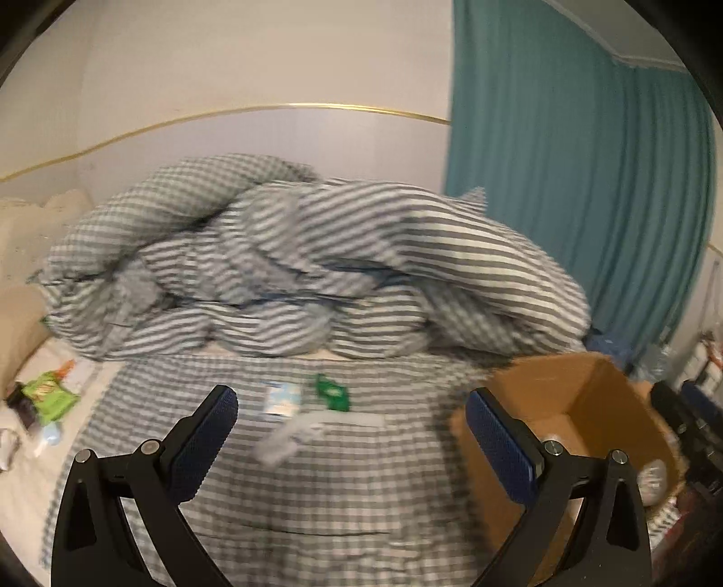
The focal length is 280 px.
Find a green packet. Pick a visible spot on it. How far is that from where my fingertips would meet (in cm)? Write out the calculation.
Where the fingertips would meet: at (350, 382), depth: about 13.1 cm
Green packet: at (332, 392), depth: about 42.3 cm
Forward = object depth - fingertip depth = 42.3 - 13.1 = 29.2 cm
Right of the fingertips: about -2.9 cm
Down from the fingertips: about 9.4 cm
Total distance = sqrt(forward^2 + right^2 + down^2) = sqrt(29.2^2 + (-2.9)^2 + 9.4^2) = 30.8 cm
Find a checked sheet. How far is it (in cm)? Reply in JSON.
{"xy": [294, 487], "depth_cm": 31.1}
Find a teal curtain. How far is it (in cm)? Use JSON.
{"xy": [564, 180], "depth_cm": 129.3}
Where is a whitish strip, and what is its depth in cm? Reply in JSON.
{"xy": [283, 440], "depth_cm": 36.4}
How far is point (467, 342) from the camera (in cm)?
44.8
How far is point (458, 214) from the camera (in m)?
0.37
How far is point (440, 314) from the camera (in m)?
0.46
